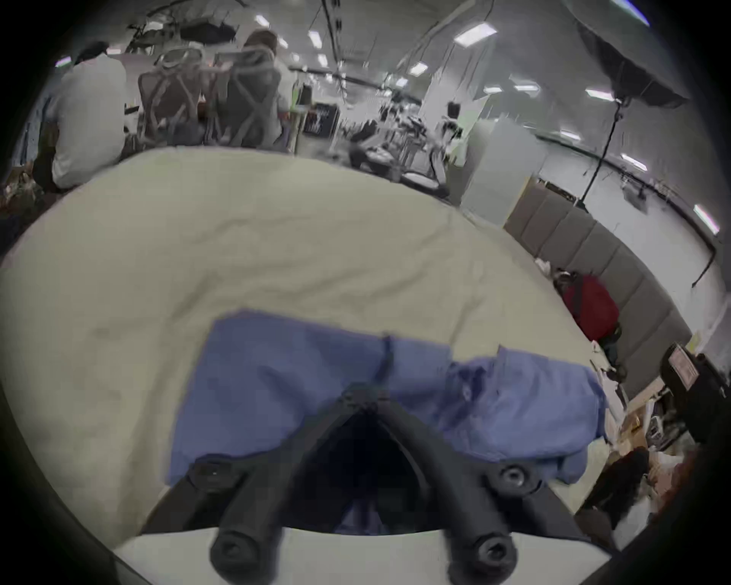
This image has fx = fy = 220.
[request] What distance separates point (438, 161) from the camera? Measure in cm. Tell me briefly.
[reply] Approximately 252.1cm.
[request] Point (451, 250) is how far from the camera? Measure in cm. Tell me briefly.
[reply] Looks like 44.0cm.
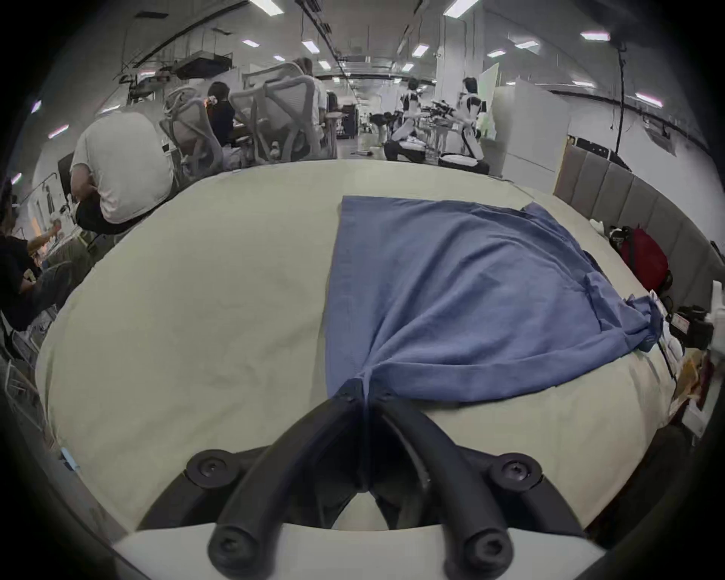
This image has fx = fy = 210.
[request] What distance separates point (353, 310) from the camera? Measure in cm. Tell me briefly.
[reply] Approximately 21.0cm.
[request] Point (195, 288) is how far from the camera? Measure in cm. Tell me briefly.
[reply] Looks like 23.6cm.
